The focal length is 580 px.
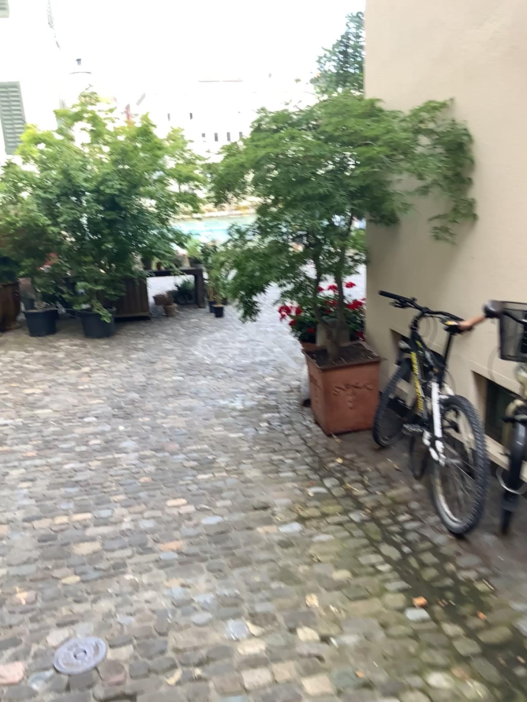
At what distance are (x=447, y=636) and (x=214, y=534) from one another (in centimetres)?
122

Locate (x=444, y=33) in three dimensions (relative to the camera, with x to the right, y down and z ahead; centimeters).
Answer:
(104, -177, 333)

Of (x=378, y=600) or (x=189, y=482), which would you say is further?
(x=189, y=482)

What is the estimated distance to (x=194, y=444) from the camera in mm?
4188

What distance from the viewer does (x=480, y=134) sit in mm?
3102

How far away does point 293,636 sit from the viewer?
2188 mm

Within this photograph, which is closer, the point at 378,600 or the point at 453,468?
the point at 378,600

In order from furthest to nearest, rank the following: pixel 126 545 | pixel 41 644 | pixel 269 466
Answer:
pixel 269 466 → pixel 126 545 → pixel 41 644

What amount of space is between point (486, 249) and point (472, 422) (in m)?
0.97

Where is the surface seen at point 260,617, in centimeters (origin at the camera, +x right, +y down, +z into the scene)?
(-1, 108, 230)

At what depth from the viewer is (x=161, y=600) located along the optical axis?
2.43 meters

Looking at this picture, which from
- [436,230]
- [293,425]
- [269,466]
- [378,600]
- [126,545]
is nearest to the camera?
[378,600]

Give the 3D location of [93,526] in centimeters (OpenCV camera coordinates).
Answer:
(-89, 96, 306)

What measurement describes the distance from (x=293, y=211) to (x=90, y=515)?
214 cm

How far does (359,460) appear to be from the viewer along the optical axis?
377 cm

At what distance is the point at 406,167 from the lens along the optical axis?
322cm

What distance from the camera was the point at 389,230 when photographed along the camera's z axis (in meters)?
4.40

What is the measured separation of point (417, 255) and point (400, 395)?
955mm

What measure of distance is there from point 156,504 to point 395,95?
3.09 metres

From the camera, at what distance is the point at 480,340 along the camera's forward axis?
11.0ft

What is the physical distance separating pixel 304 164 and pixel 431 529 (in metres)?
2.11

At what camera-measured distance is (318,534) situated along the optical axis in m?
2.91

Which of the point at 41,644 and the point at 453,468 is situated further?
the point at 453,468
